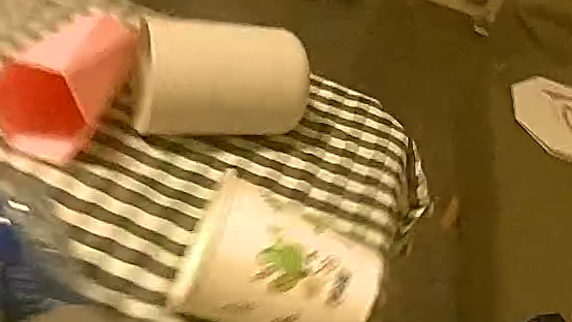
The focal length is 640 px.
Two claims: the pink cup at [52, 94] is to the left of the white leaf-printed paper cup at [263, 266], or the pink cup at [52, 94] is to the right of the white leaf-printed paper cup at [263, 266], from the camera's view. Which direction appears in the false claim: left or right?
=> right
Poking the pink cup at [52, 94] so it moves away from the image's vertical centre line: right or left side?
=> right
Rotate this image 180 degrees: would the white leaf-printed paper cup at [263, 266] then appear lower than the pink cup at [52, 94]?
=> no
